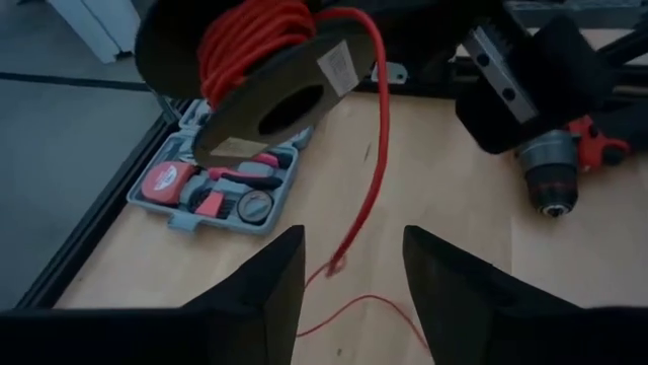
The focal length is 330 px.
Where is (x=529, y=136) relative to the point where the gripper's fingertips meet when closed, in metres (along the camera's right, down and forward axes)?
(0.087, -0.042, 0.046)

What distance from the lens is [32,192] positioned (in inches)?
63.24

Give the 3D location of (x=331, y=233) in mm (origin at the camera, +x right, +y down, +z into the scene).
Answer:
(6, 54, 370)

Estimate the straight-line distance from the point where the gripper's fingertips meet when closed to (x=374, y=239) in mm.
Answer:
256

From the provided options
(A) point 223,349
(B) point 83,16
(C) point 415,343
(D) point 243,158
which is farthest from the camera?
(B) point 83,16

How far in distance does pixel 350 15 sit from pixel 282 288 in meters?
0.089

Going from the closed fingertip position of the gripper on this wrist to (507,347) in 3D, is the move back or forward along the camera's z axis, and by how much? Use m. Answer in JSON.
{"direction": "back", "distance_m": 0.054}

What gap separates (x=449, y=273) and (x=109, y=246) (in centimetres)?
45.0

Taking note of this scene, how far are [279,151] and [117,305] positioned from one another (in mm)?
254

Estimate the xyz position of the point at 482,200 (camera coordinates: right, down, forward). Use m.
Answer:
(0.175, 0.017, 0.366)

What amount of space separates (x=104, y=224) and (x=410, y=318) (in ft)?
1.275

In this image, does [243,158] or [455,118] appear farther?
[455,118]

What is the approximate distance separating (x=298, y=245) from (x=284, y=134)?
48 mm

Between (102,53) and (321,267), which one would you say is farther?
(102,53)

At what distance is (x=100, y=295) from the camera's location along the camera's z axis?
1.212ft

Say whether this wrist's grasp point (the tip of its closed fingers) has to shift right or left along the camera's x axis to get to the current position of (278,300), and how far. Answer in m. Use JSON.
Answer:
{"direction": "left", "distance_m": 0.020}

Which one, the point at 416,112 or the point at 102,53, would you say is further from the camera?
the point at 102,53

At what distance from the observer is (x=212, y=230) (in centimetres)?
39.7

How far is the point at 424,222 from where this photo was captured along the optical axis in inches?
14.23

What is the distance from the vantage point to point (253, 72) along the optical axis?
90mm

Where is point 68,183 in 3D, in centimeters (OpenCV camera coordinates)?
(-127.5, -1.1, 160.4)

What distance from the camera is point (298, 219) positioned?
1.273 feet

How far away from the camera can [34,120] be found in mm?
1953

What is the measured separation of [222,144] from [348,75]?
4.9 cm

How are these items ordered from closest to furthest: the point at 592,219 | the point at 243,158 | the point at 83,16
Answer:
the point at 243,158 → the point at 592,219 → the point at 83,16

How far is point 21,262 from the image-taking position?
54.14 inches

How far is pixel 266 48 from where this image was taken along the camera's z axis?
90 millimetres
